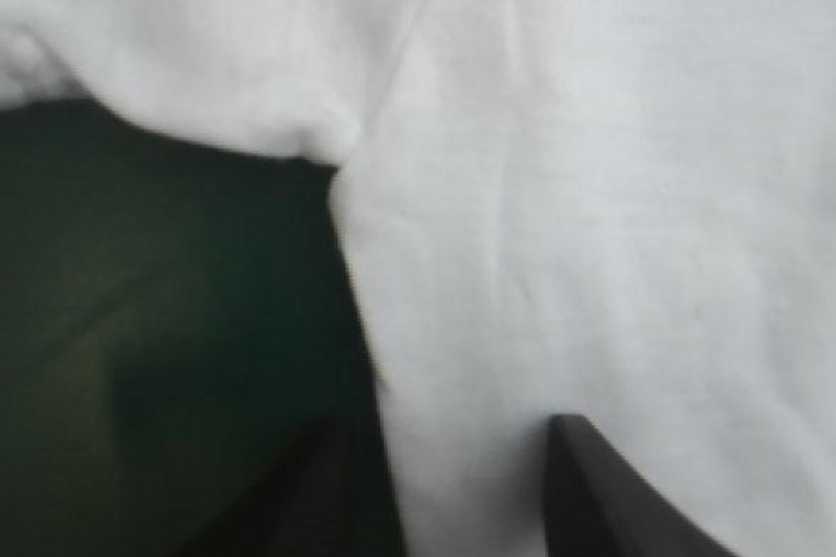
As seen from the wrist camera, should the sleeve near (252, 64) be pushed left or right so that it lines up with the gripper? Format: JSON
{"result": "right"}

Is the T-shirt near (618, 192) located left or right of the gripper in the camera view? Format: JSON
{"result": "right"}

To land on the sleeve near (252, 64), should the T-shirt near (618, 192) move up or down on screen? Format: JSON
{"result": "up"}

